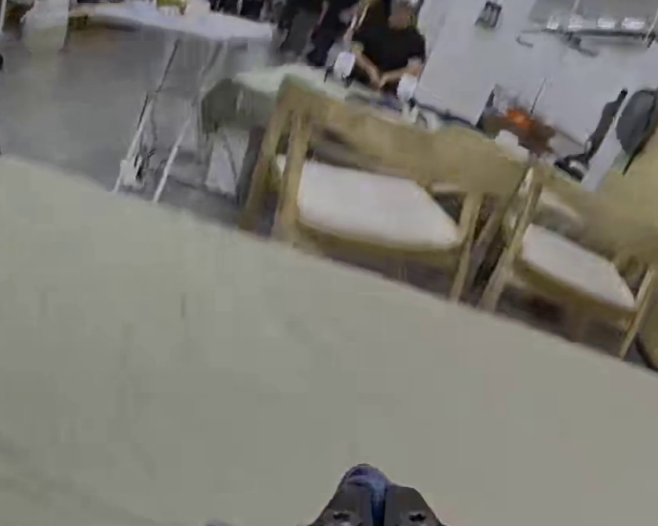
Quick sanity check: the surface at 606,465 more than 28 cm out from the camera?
yep
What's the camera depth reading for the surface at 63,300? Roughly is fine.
46 cm
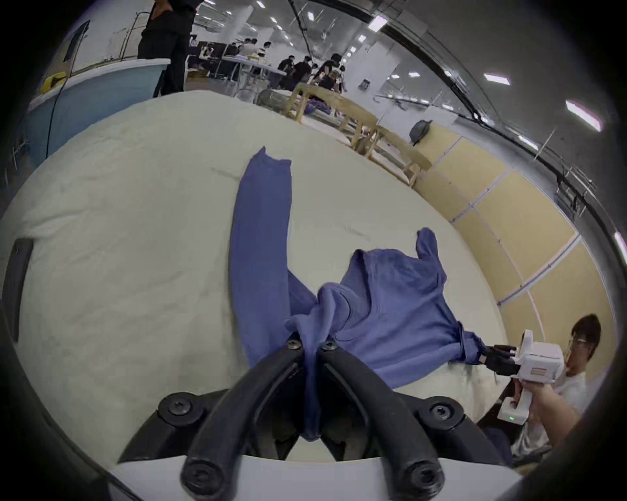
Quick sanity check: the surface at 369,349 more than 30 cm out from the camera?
nope
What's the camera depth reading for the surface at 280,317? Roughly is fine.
17 cm
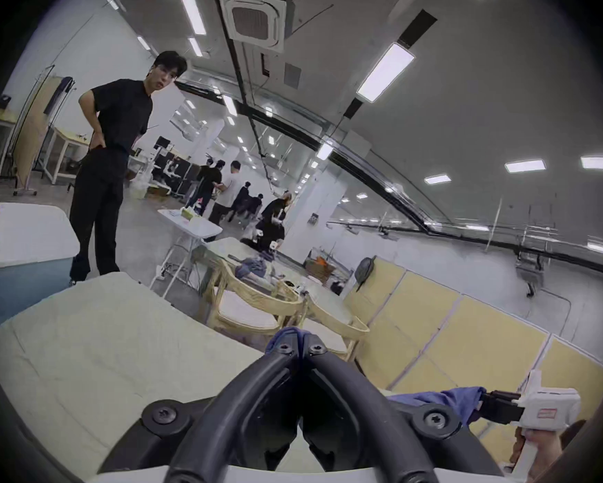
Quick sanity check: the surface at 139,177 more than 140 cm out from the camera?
yep
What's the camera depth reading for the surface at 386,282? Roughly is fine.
261 cm
